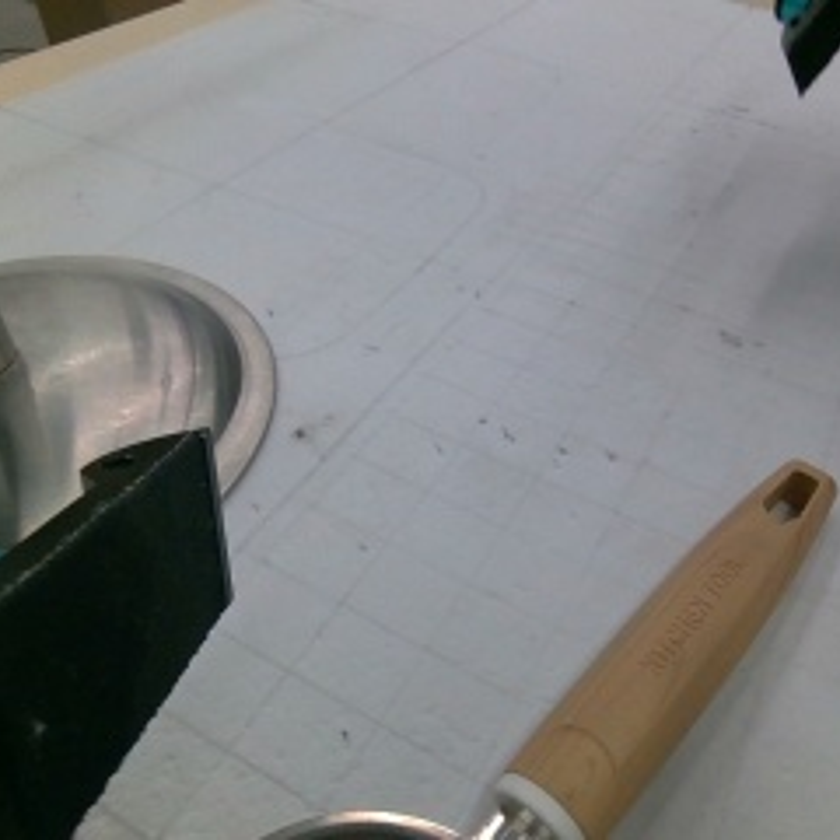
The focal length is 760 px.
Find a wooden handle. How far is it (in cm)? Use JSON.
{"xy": [600, 743], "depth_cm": 14.2}
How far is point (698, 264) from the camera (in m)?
0.30
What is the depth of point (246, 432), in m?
0.21
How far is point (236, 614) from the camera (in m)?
0.18
